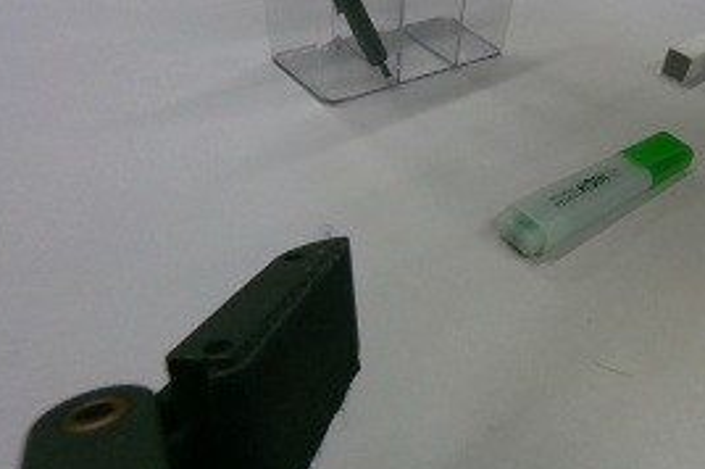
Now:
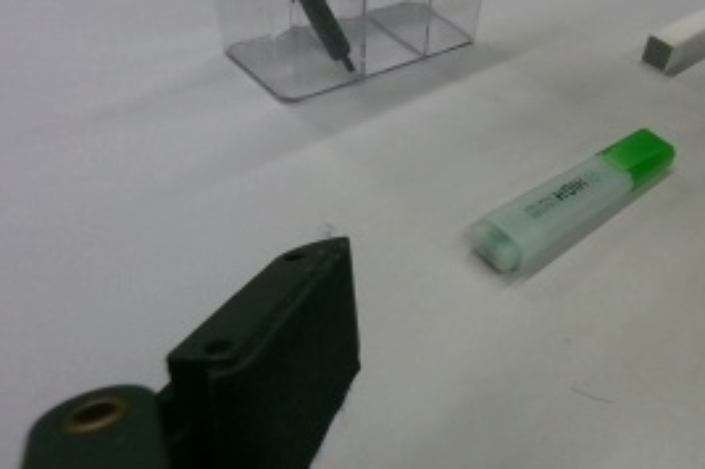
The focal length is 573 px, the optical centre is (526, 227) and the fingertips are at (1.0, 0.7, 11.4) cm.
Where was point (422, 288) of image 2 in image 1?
[451, 268]
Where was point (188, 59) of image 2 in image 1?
[237, 65]
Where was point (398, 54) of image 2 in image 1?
[431, 63]
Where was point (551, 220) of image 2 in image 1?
[575, 209]
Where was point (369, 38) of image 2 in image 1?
[404, 48]
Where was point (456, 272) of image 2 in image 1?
[484, 255]
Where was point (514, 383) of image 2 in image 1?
[538, 355]
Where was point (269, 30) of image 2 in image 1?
[315, 40]
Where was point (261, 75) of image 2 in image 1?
[305, 79]
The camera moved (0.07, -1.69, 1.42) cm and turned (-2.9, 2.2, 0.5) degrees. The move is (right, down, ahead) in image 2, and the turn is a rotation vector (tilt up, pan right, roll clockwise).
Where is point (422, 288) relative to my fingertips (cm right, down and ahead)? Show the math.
In image 1: (451, 268)
Lens distortion: small
Without the rotation = (451, 268) rotated by (2.9, -2.2, -0.5) degrees = (429, 240)
Disparity in y = 240 − 288 = -48 px
Pixels from centre = 240 − 227 = 13 px
Depth = (focal length × move down − pixels from centre × move ahead) ÷ disparity = (573 × (-1.69) − 13 × 1.42) ÷ (-48) = (-968.37 − 18.46) ÷ (-48) = -986.83 ÷ (-48) = 20.6 cm
Right of the camera = (x − centre x) × depth ÷ focal length = (422 − 526) × 20.6 ÷ 573 = -3.7 cm
Down from the camera = (y − centre y) × depth ÷ focal length = (288 − 227) × 20.6 ÷ 573 = 2.2 cm
From the fingertips = (right, down, depth) − fingertips = (-3.7, 2.2, 20.6) − (1.0, 0.7, 11.4) = (-4.7, 1.5, 9.2) cm
Would the fingertips close on that exact spot? no
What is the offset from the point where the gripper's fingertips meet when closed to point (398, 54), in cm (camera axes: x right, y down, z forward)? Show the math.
In image 1: (431, 63)
Lens distortion: small
Without the rotation = (431, 63) rotated by (2.9, -2.2, -0.5) degrees = (405, 31)
Disparity in y = 31 − 54 = -23 px
Pixels from centre = 31 − 227 = -196 px
Depth = (focal length × move down − pixels from centre × move ahead) ÷ disparity = (573 × (-1.69) − (-196) × 1.42) ÷ (-23) = (-968.37 − (-278.32)) ÷ (-23) = -690.05 ÷ (-23) = 30.0 cm
Right of the camera = (x − centre x) × depth ÷ focal length = (398 − 526) × 30.0 ÷ 573 = -6.7 cm
Down from the camera = (y − centre y) × depth ÷ focal length = (54 − 227) × 30.0 ÷ 573 = -9.1 cm
From the fingertips = (right, down, depth) − fingertips = (-6.7, -9.1, 30.0) − (1.0, 0.7, 11.4) = (-7.7, -9.8, 18.6) cm
Would the fingertips close on that exact spot? no
